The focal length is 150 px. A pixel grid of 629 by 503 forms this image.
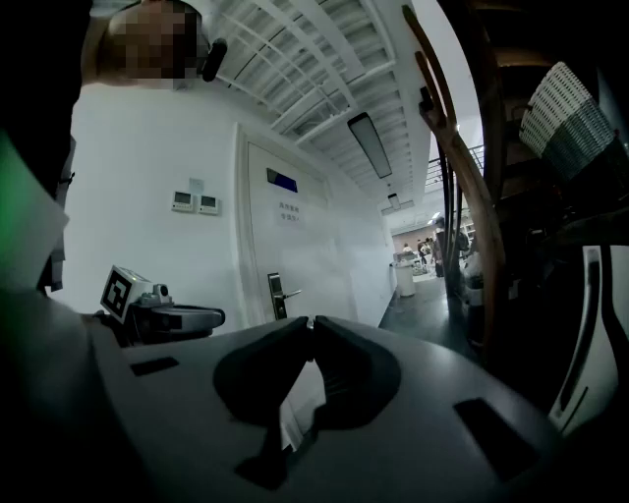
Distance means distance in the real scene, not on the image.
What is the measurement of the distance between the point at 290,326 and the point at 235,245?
0.663 meters

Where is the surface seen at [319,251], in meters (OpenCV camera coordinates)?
(0.040, 0.032, 1.196)

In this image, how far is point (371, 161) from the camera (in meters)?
1.609

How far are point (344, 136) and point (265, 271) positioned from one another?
179.4cm

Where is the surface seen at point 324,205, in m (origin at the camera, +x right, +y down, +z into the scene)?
(0.099, -0.424, 1.456)

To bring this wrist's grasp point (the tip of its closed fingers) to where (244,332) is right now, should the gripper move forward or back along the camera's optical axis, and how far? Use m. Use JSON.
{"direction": "back", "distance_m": 0.034}

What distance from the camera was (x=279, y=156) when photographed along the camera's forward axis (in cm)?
105.4

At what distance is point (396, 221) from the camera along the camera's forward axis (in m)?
5.080

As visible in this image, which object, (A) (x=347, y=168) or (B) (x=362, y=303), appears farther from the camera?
(A) (x=347, y=168)

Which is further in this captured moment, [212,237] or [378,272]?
[378,272]

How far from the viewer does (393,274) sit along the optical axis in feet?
12.304

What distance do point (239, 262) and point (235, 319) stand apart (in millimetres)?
257

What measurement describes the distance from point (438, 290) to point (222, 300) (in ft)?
13.286

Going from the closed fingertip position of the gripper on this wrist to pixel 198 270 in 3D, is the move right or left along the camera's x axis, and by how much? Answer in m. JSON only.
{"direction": "left", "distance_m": 0.459}

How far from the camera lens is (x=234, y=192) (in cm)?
69.1

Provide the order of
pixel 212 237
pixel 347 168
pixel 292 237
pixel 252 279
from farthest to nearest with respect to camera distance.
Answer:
pixel 347 168, pixel 292 237, pixel 252 279, pixel 212 237

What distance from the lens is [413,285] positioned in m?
3.099

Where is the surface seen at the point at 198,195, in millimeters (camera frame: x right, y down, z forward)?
(-529, -240, 550)

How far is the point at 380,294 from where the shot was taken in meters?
2.377

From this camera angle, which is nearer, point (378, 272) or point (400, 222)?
point (378, 272)

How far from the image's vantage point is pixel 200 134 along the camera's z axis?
570 millimetres

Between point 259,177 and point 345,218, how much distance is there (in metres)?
1.227

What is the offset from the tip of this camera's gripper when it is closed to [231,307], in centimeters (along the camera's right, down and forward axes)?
(-35.5, 20.3, 46.3)

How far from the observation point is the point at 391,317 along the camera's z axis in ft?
7.297

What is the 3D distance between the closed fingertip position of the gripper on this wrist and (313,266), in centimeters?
98.0

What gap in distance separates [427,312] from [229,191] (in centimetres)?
298.8

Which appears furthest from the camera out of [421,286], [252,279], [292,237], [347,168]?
[421,286]
